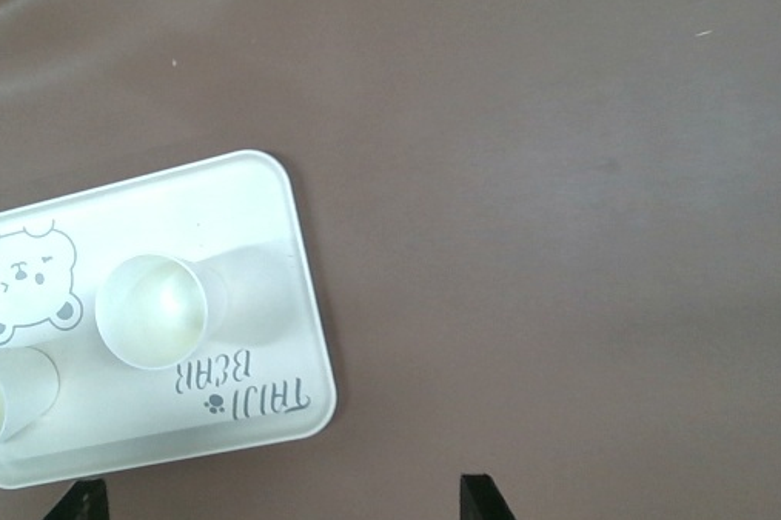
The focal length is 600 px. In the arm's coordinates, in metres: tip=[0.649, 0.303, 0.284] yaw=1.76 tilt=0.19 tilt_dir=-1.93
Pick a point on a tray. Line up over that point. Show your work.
Tray: pixel (256, 386)
Spot straight below the gripper: (367, 341)
Gap right in the picture ≈ -0.086 m
Gap up in the picture ≈ -0.035 m
Picture right, in the arm's axes = (cos(yaw), sin(yaw)) = (cos(1.76), sin(1.76)) = (-0.188, 0.982)
Picture up, in the arm's axes = (-sin(yaw), cos(yaw)) = (-0.982, -0.188)
Move = gap right * picture right + gap up * picture up = -0.086 * (-0.188, 0.982) + (-0.035) * (-0.982, -0.188) = (0.051, -0.078) m
Target = tip + move = (0.649, 0.303) + (0.051, -0.078) = (0.700, 0.225) m
Distance to move = sqrt(0.051^2 + (-0.078)^2) = 0.093 m
Lined up already (within 0.02 m)? 0.093 >= 0.02, so no
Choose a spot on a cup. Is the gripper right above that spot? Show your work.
Cup: pixel (6, 386)
Spot straight below the gripper: (367, 341)
Gap right in the picture ≈ -0.250 m
Gap up in the picture ≈ -0.025 m
Picture right, in the arm's axes = (cos(yaw), sin(yaw)) = (cos(1.76), sin(1.76)) = (-0.188, 0.982)
Picture up, in the arm's axes = (-sin(yaw), cos(yaw)) = (-0.982, -0.188)
Move = gap right * picture right + gap up * picture up = -0.250 * (-0.188, 0.982) + (-0.025) * (-0.982, -0.188) = (0.072, -0.241) m
Target = tip + move = (0.649, 0.303) + (0.072, -0.241) = (0.721, 0.062) m
Distance to move = sqrt(0.072^2 + (-0.241)^2) = 0.252 m
Lined up (within 0.02 m)? 0.252 >= 0.02, so no
